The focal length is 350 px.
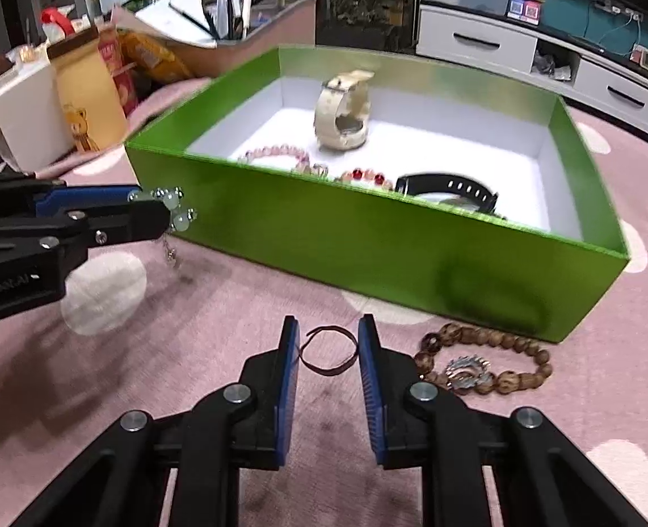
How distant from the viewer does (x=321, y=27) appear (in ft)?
4.88

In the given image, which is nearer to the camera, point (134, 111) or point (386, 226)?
point (386, 226)

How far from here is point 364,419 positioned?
0.493 ft

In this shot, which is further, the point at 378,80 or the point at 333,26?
the point at 333,26

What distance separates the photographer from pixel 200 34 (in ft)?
1.13

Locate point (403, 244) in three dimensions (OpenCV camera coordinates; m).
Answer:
(0.035, -0.008, 0.153)

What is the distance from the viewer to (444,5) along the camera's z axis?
1.27 meters

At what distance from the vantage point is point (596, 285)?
0.12 m

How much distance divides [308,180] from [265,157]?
0.505 feet

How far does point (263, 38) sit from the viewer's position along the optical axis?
0.37m

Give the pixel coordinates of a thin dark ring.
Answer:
[329,351]

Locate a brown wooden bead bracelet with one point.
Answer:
(484,360)

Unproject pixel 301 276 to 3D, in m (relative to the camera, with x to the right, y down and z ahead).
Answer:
(-0.014, 0.008, 0.206)

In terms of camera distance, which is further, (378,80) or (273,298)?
(378,80)

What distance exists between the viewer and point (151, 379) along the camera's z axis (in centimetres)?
16.2

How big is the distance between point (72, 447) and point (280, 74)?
35.7cm

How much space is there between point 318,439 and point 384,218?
10.3 centimetres

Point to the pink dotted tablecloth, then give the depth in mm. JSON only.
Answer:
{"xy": [223, 323], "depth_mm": 186}

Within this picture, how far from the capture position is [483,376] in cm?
14.9

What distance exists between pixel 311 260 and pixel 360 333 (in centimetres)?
7.7
